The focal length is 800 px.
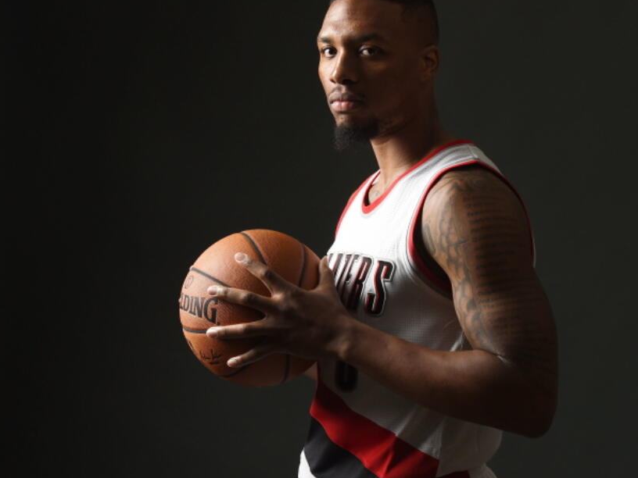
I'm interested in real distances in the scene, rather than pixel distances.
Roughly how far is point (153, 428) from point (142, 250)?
0.69m

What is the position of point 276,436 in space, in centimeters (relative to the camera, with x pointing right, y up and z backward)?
(-16, -75, -305)

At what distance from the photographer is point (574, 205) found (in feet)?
9.39

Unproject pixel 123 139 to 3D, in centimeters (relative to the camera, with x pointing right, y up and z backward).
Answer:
(-75, 38, -312)

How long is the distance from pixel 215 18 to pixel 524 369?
2.29 m

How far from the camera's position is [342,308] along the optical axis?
1314mm

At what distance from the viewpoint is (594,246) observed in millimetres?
2842

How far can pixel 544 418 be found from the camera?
1.25 meters

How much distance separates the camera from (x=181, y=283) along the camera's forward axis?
309 centimetres

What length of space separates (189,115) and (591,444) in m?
1.94

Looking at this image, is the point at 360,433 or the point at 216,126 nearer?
the point at 360,433

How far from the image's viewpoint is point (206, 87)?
3114 millimetres

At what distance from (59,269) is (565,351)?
6.36 feet

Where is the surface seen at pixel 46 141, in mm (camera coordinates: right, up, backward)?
(-1045, 374, -3126)

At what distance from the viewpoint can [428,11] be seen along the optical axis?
1529mm

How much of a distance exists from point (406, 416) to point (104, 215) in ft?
6.69

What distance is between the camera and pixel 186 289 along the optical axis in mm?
1512

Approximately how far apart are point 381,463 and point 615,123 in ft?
6.29

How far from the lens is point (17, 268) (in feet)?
10.3

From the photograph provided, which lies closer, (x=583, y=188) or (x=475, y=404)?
(x=475, y=404)

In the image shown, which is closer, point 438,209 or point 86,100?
point 438,209
